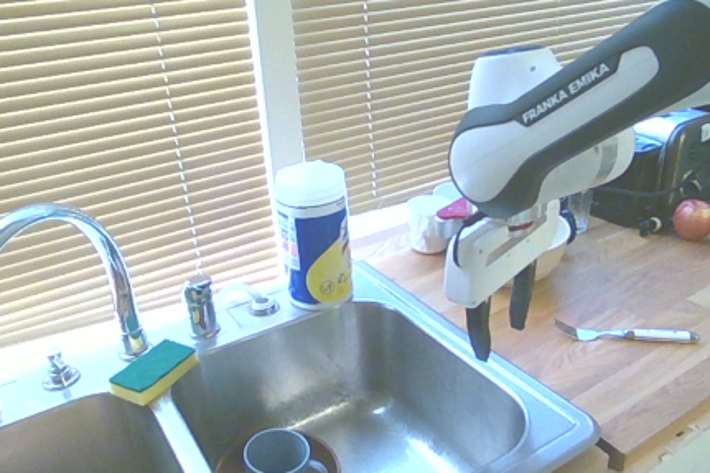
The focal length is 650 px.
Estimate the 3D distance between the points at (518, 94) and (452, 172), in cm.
12.0
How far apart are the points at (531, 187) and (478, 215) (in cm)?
14.8
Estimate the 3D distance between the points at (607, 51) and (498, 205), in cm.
15.8
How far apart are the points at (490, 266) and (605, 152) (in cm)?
17.7
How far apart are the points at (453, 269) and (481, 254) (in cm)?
3.3
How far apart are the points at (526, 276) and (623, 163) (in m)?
0.228
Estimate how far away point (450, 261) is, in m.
0.676
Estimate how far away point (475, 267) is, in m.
0.665
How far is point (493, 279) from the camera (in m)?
0.701
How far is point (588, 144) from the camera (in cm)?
47.8
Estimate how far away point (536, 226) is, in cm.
76.2
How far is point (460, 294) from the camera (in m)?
0.677
